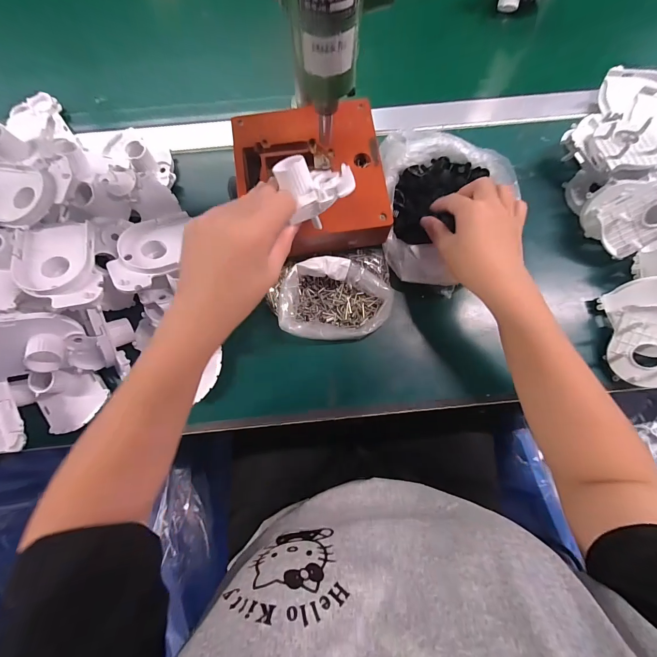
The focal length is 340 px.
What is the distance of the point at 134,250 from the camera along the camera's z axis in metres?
0.336

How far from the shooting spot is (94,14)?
4.023ft

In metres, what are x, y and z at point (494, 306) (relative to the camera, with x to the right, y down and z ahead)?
(0.146, -0.019, 0.295)

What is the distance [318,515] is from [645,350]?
1.251 feet

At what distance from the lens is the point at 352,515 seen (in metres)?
0.339

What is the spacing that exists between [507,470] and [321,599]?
41.8 centimetres

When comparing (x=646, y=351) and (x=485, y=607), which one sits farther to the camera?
(x=646, y=351)

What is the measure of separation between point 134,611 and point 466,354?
1.200 feet

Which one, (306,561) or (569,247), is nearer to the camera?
(306,561)

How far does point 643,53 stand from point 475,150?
1.843 ft

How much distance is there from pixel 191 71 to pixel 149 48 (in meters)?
0.205

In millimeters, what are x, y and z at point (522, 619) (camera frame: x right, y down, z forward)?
(111, 167, 192)

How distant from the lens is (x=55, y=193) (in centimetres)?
32.2

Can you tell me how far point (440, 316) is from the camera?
1.277ft

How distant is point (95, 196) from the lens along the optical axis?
0.342 m

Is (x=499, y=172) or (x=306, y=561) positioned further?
(x=499, y=172)

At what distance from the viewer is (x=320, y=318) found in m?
0.378

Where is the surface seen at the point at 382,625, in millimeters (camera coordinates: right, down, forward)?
(35, 192, 216)

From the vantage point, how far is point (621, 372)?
1.168 feet

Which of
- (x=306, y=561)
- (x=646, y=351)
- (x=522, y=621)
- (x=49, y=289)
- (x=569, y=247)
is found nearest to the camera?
(x=522, y=621)

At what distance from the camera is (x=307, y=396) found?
14.46 inches

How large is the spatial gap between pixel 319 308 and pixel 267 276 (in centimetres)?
13.3

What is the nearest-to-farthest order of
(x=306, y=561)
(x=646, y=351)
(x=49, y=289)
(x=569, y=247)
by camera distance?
1. (x=306, y=561)
2. (x=49, y=289)
3. (x=646, y=351)
4. (x=569, y=247)
